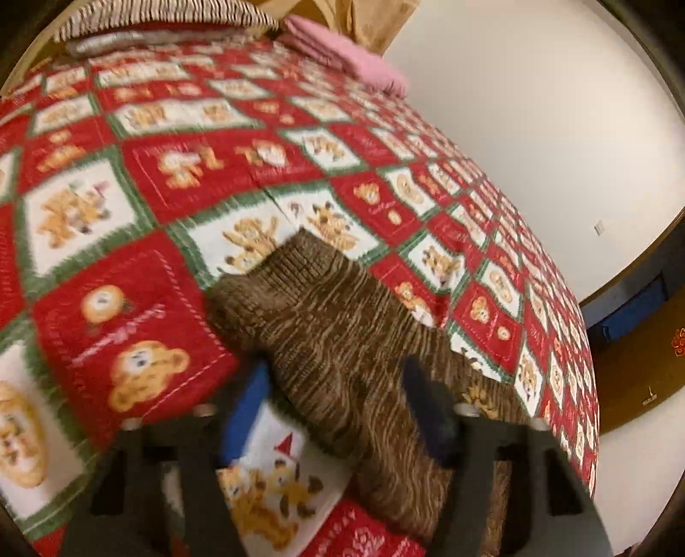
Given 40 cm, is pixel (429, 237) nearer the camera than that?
Yep.
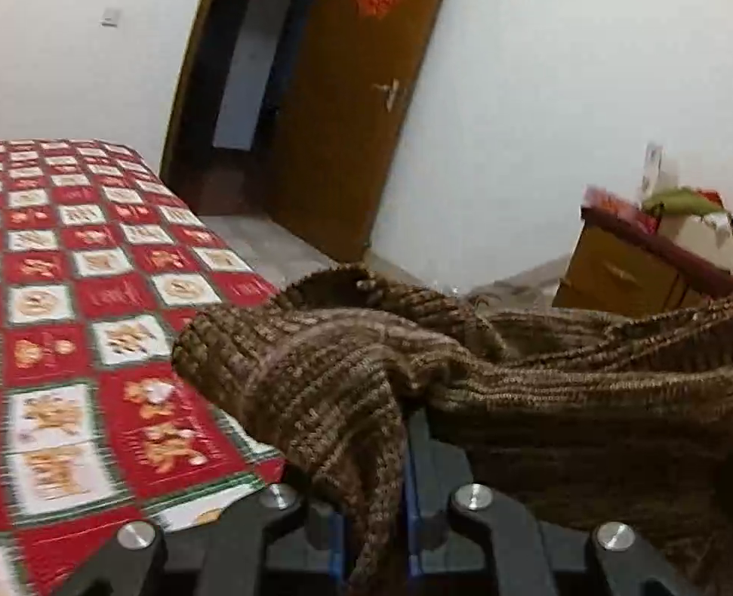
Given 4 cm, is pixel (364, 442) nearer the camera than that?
Nope.
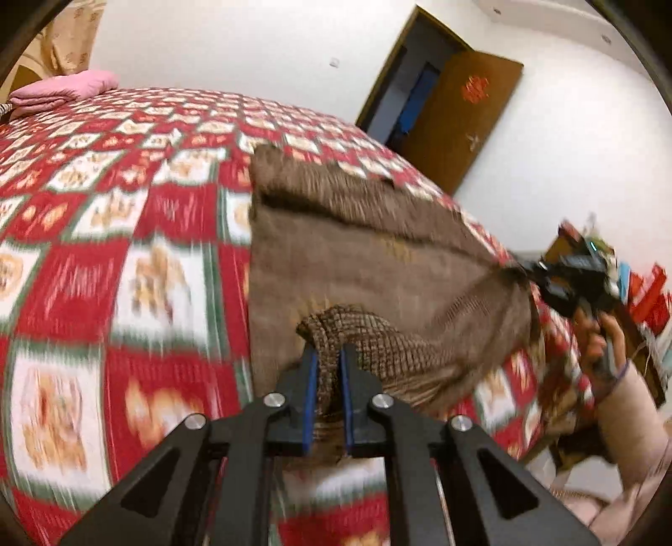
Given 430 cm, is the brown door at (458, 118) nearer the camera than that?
Yep.
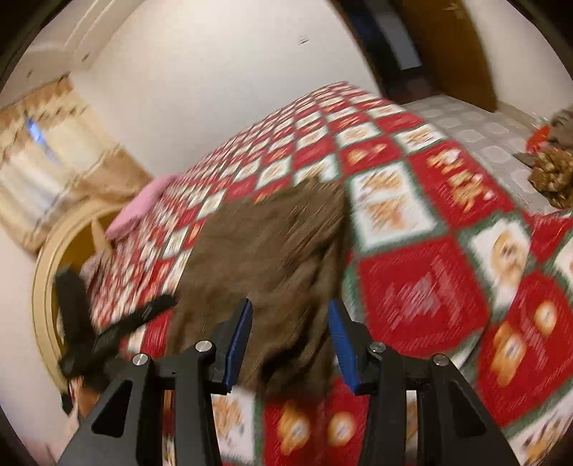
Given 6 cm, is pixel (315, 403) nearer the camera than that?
Nope.
